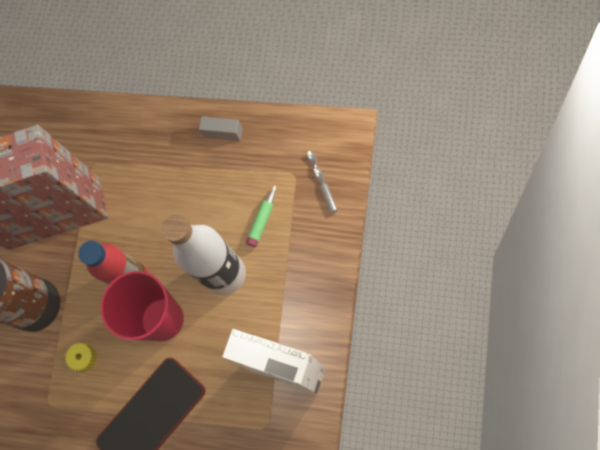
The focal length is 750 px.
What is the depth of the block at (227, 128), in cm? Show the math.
Real size ≈ 6.0 cm
Opposite edges: (200, 126), (242, 130)
Apparent size = √((242 − 200)² + (130 − 126)²) = 42 px
Depth = focal length × real size / apparent size = 750 × 6.0 / 42 = 107.1 cm
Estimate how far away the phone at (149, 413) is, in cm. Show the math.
Real size ≈ 7.1 cm
Opposite edges: (131, 398), (171, 433)
Apparent size = √((171 − 131)² + (433 − 398)²) = 53 px
Depth = focal length × real size / apparent size = 750 × 7.1 / 53 = 100.5 cm
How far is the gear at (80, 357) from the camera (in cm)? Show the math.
Real size ≈ 4.0 cm
Opposite edges: (66, 352), (95, 362)
Apparent size = √((95 − 66)² + (362 − 352)²) = 31 px
Depth = focal length × real size / apparent size = 750 × 4.0 / 31 = 96.8 cm
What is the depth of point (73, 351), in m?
1.013
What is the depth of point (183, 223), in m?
0.816
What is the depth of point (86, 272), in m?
1.064
